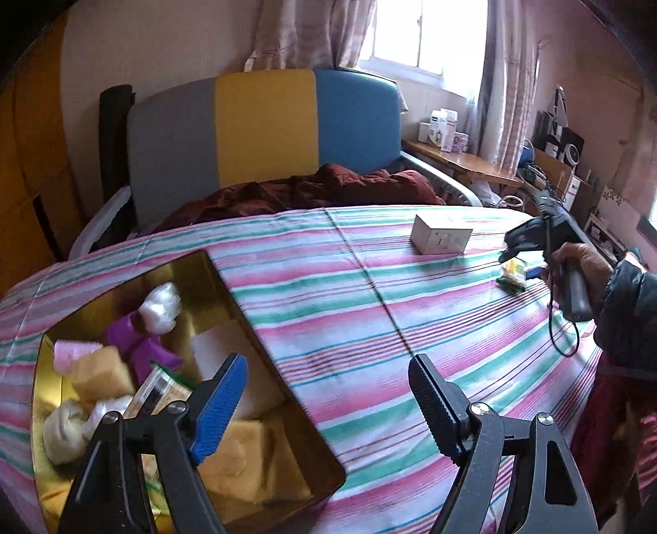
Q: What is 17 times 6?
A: 17 times 6 is 102.
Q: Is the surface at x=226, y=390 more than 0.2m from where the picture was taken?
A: Nope
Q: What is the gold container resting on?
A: A striped cloth
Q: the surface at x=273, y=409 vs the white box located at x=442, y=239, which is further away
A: white box located at x=442, y=239
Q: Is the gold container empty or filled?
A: It is filled with assorted items.
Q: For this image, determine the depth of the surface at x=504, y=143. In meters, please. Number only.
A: 1.097
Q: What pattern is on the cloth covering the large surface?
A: It has multicoloured stripes.
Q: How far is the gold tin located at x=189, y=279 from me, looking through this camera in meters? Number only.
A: 0.279
